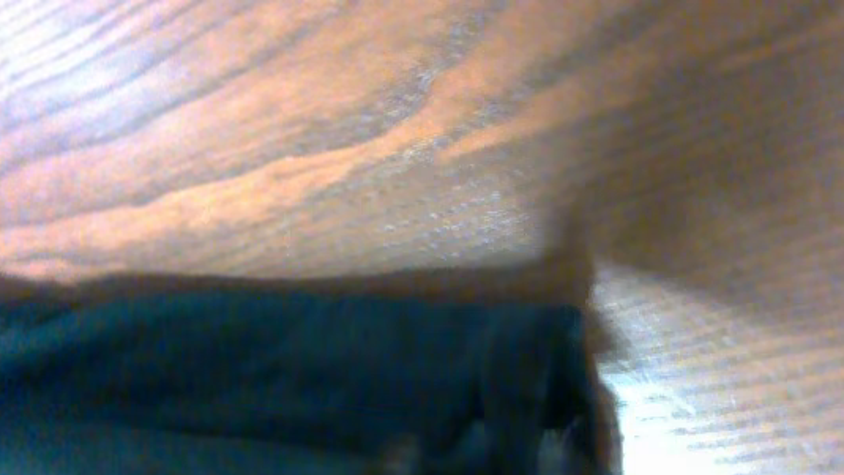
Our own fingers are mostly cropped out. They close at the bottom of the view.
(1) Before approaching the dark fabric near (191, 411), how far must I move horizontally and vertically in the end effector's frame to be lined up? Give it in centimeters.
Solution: left: 10.8, down: 5.2
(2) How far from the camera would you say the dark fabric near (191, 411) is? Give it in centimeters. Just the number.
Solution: 19.0
